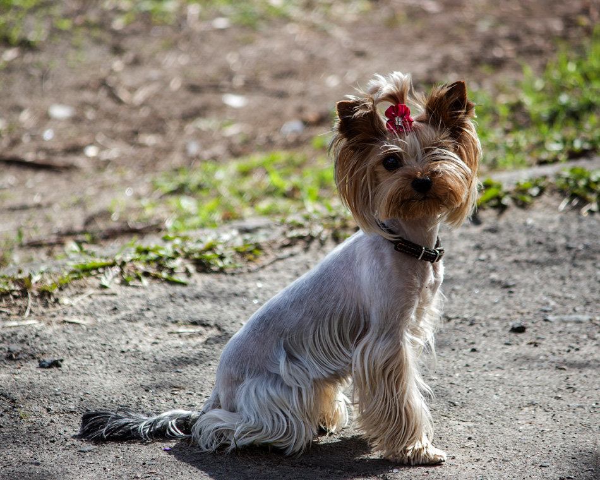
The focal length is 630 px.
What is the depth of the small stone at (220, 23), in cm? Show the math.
Edge pixels: (211, 23), (230, 23)
Actual size ≈ 33.9 cm
Size in pixels = 230 - 211 = 19 px
Depth = focal length · actual size / size in pixels = 630 · 33.9 / 19 = 1124.1 cm
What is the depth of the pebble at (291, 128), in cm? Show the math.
Edge pixels: (280, 130), (304, 126)
Actual size ≈ 32.6 cm
Size in pixels = √((304 - 280)² + (130 - 126)²) = 24 px
Depth = focal length · actual size / size in pixels = 630 · 32.6 / 24 = 855.8 cm
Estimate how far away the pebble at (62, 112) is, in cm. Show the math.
Edge pixels: (47, 109), (74, 113)
Actual size ≈ 37.6 cm
Size in pixels = √((74 - 47)² + (113 - 109)²) = 27 px
Depth = focal length · actual size / size in pixels = 630 · 37.6 / 27 = 877.3 cm
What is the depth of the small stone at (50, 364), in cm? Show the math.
Edge pixels: (38, 363), (62, 362)
Actual size ≈ 16.1 cm
Size in pixels = √((62 - 38)² + (363 - 362)²) = 24 px
Depth = focal length · actual size / size in pixels = 630 · 16.1 / 24 = 422.6 cm
